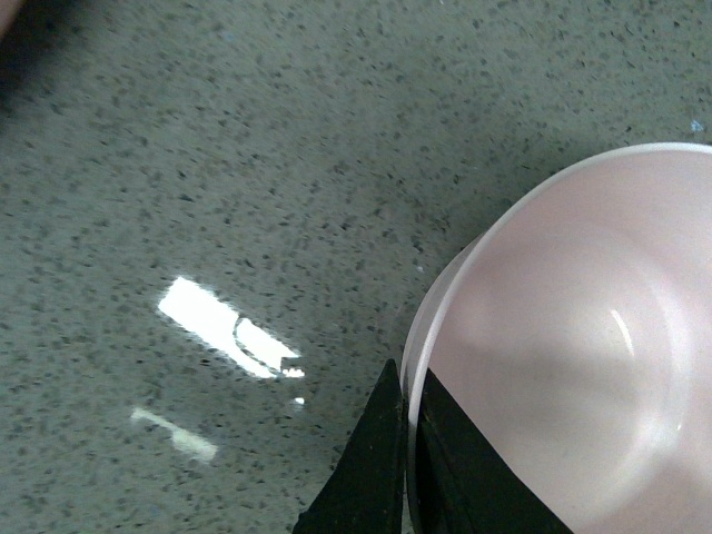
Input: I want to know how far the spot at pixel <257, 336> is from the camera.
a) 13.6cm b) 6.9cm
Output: a) 13.6cm
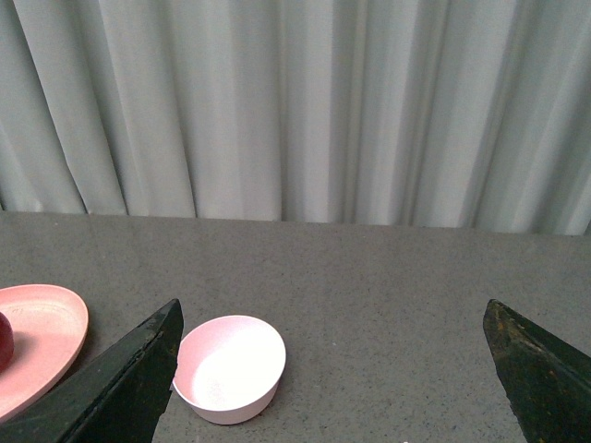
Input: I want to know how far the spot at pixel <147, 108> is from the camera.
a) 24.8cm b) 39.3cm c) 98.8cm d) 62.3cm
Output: d) 62.3cm
